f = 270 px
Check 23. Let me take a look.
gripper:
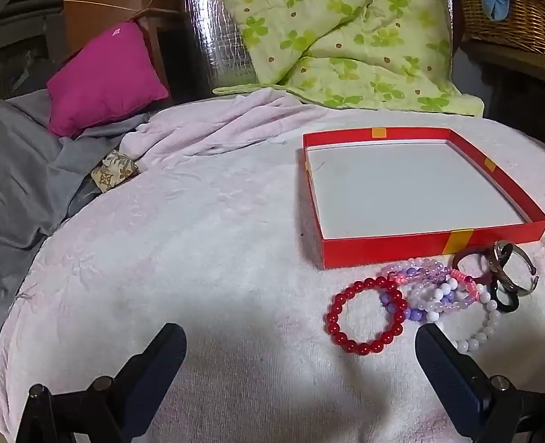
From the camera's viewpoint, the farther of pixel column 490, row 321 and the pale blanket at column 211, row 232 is the pale blanket at column 211, row 232.
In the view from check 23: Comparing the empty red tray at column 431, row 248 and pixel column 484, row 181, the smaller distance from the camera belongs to the empty red tray at column 431, row 248.
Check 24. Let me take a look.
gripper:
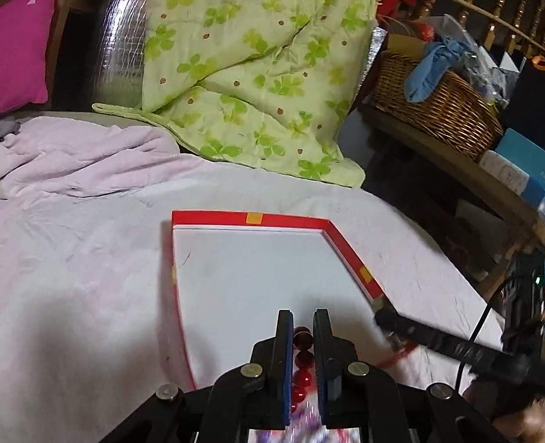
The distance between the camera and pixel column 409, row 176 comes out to 108.9 centimetres.
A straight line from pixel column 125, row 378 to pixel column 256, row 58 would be 90.9 centimetres long.
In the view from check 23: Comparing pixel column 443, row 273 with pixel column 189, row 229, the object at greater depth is pixel column 189, row 229.
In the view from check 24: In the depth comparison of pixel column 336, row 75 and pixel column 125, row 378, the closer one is pixel column 125, row 378.
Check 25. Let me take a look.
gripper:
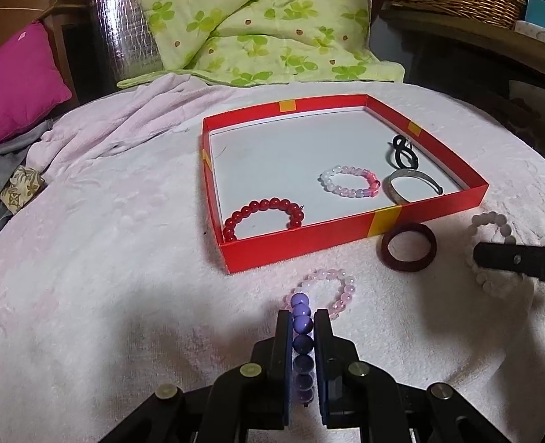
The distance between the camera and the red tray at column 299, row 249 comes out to 19.7 centimetres.
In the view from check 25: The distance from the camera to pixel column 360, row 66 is 62.8 centimetres.
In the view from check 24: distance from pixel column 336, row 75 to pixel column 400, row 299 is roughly 81.4 centimetres
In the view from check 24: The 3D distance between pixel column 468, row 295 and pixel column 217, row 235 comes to 54.7 centimetres.
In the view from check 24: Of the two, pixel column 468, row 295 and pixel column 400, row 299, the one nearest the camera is pixel column 400, row 299.
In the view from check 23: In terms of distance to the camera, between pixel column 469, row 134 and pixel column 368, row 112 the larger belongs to pixel column 368, row 112.
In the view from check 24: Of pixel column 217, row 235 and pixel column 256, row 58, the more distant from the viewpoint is pixel column 256, row 58.
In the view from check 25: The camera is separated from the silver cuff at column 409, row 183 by 25.3 centimetres.
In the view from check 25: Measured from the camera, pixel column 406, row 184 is 25.4 centimetres away.
